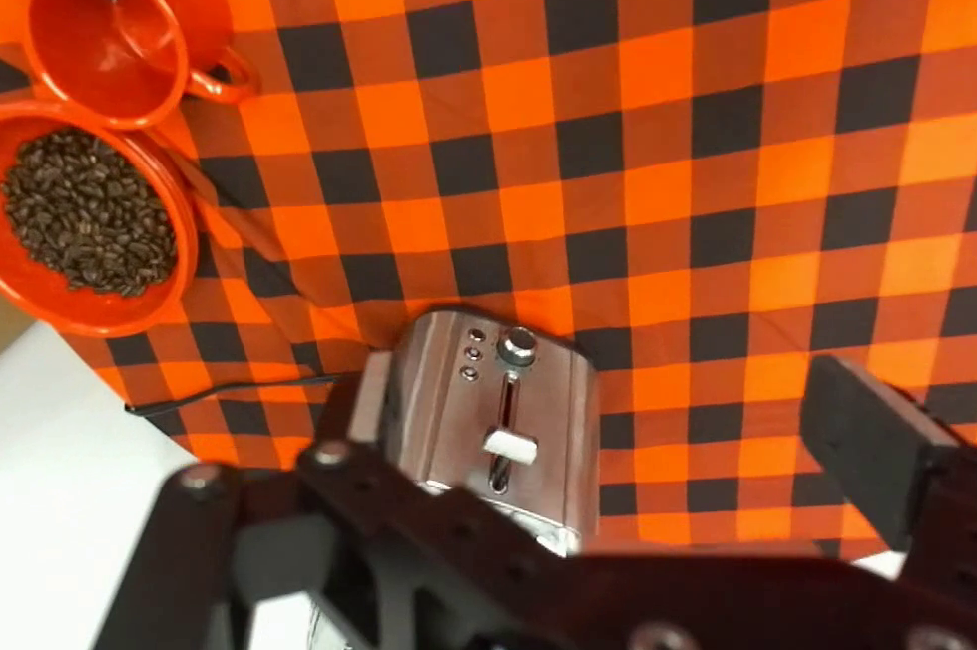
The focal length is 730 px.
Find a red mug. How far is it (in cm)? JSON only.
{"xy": [126, 40], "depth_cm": 44.5}
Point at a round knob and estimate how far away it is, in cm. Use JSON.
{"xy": [516, 347], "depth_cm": 48.3}
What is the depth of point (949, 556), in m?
0.089
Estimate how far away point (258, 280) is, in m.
0.533
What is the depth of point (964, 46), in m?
0.392
